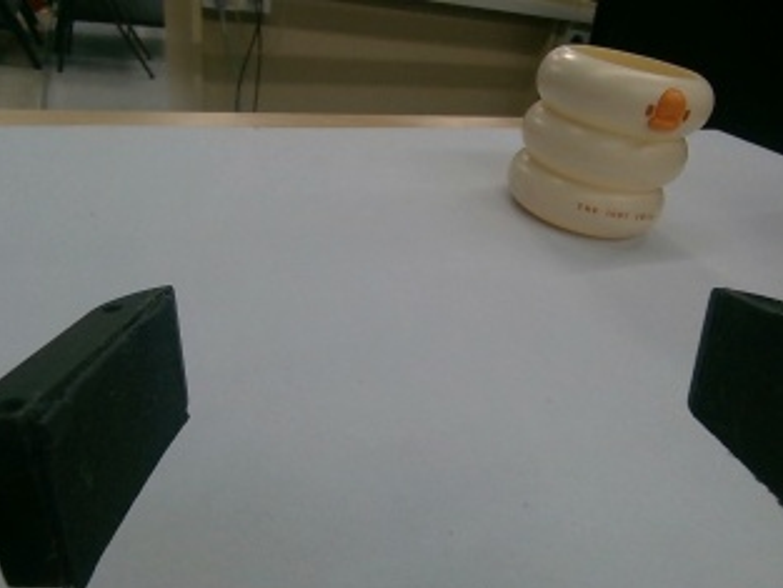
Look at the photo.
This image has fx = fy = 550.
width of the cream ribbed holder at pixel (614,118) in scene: 100 millimetres
